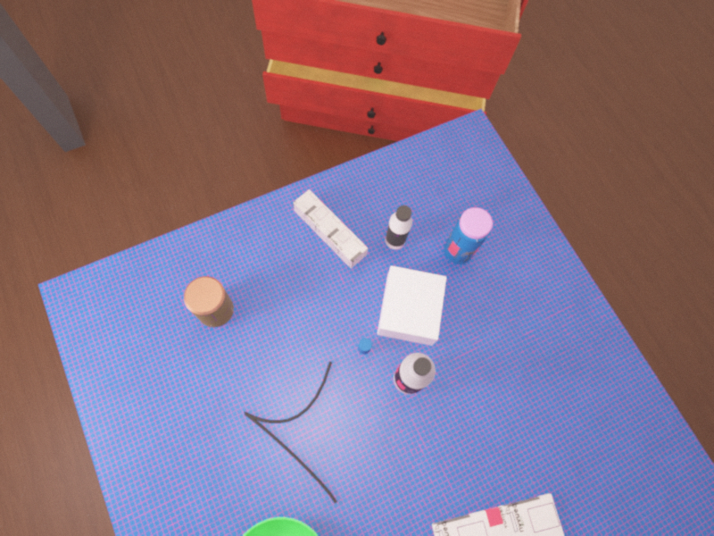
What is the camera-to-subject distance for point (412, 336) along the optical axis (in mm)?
1012

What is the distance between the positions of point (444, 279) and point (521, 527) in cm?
47.3

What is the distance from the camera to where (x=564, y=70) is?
2148 millimetres

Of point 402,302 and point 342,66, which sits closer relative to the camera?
point 402,302

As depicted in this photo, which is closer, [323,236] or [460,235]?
[460,235]

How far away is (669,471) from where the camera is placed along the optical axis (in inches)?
39.29

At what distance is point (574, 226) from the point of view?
1909 millimetres

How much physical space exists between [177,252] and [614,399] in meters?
0.937

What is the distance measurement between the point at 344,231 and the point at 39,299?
1207 millimetres

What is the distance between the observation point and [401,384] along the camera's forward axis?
968 millimetres

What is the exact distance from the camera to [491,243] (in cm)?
113.8

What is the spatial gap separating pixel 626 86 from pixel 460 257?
1.560 meters

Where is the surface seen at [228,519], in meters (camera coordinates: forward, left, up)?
(0.930, 0.230, -0.447)

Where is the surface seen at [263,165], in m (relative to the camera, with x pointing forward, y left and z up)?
(1.925, 0.344, 0.377)

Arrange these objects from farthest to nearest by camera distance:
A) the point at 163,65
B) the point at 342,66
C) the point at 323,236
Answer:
the point at 163,65 > the point at 342,66 > the point at 323,236

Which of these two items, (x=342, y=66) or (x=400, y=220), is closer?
(x=400, y=220)

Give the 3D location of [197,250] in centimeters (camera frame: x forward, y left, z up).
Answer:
(109.6, 33.4, 3.7)

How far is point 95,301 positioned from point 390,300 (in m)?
0.590

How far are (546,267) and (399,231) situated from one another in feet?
1.132

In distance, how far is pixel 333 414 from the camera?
1.000 meters

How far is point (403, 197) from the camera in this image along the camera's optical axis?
1.164 m

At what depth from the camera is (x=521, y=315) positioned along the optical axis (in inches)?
42.77

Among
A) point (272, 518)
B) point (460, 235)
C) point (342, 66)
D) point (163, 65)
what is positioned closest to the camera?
point (272, 518)
